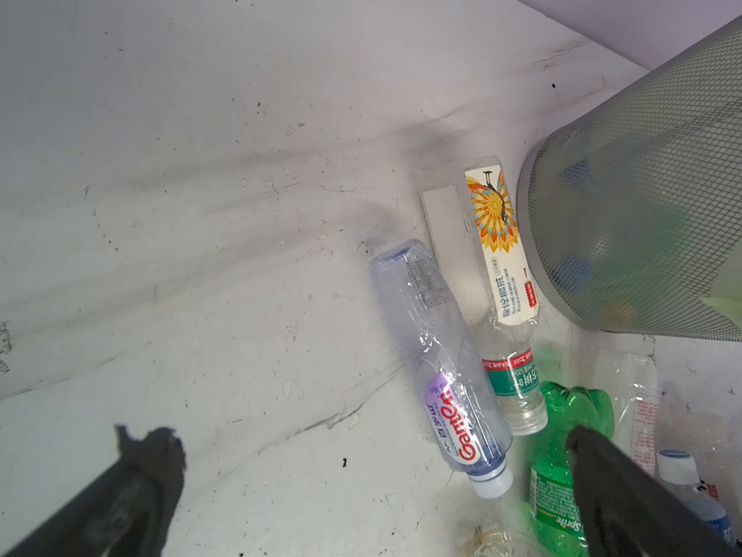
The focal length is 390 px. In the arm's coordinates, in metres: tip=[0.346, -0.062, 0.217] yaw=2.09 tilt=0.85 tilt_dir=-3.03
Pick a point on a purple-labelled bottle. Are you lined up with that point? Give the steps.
Purple-labelled bottle: at (441, 368)
Spot straight below the gripper: (261, 386)
Offset right in the image ≈ 0.116 m
Offset up in the image ≈ 0.011 m
Image right, in the arm's axes = (cos(yaw), sin(yaw)) = (cos(2.09), sin(2.09)) = (-0.496, 0.868)
Image up, in the arm's axes = (-sin(yaw), cos(yaw)) = (-0.868, -0.496)
Move = offset right · image right + offset up · image up = 0.116 · (-0.496, 0.868) + 0.011 · (-0.868, -0.496) = (-0.067, 0.095) m
Target = tip + move = (0.346, -0.062) + (-0.067, 0.095) = (0.279, 0.033) m
Length of the move = √((-0.067)² + 0.095²) = 0.116 m
Lined up (within 0.02 m)? 0.116 ≥ 0.02, so no
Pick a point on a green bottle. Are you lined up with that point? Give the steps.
Green bottle: at (550, 495)
Spot straight below the gripper: (261, 386)
Offset right in the image ≈ 0.224 m
Offset up in the image ≈ -0.081 m
Image right, in the arm's axes = (cos(yaw), sin(yaw)) = (cos(2.09), sin(2.09)) = (-0.496, 0.868)
Image up, in the arm's axes = (-sin(yaw), cos(yaw)) = (-0.868, -0.496)
Move = offset right · image right + offset up · image up = 0.224 · (-0.496, 0.868) + (-0.081) · (-0.868, -0.496) = (-0.041, 0.235) m
Target = tip + move = (0.346, -0.062) + (-0.041, 0.235) = (0.305, 0.173) m
Length of the move = √((-0.041)² + 0.235²) = 0.239 m
Lined up (within 0.02 m)? 0.239 ≥ 0.02, so no
